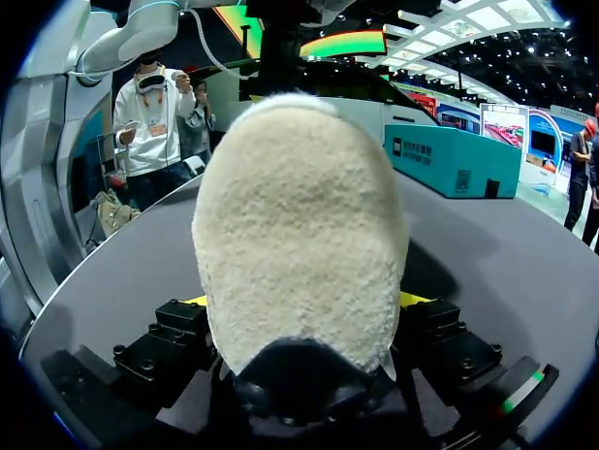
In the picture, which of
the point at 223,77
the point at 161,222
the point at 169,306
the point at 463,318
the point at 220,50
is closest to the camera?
the point at 169,306

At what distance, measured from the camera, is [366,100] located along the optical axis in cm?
216.2

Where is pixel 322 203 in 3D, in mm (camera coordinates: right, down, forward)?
(6, -6, 53)

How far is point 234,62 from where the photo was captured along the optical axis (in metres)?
1.994

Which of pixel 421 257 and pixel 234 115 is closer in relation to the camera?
pixel 421 257

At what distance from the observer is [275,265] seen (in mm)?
52

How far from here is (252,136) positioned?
0.055 meters

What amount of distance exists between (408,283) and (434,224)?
0.138 metres

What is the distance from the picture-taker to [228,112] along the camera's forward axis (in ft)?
7.244

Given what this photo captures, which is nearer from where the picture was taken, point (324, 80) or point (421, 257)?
point (421, 257)

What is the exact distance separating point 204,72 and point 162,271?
10.179ft

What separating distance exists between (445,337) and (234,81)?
2.900m

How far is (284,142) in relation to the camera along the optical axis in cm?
5.3

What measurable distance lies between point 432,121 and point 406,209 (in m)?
2.999

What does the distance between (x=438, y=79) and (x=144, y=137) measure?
6.684 m

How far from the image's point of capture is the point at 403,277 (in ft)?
0.516

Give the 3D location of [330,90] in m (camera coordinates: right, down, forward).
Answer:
(0.374, -1.707, 2.193)

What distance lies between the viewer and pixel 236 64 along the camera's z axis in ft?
6.564

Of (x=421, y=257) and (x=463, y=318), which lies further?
(x=421, y=257)

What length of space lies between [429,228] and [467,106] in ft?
20.532

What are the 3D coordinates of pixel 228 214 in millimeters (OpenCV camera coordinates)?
(-20, -3, 56)

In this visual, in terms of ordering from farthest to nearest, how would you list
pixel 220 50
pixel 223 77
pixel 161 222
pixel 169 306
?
pixel 220 50 > pixel 223 77 > pixel 161 222 > pixel 169 306

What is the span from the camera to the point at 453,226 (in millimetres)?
228
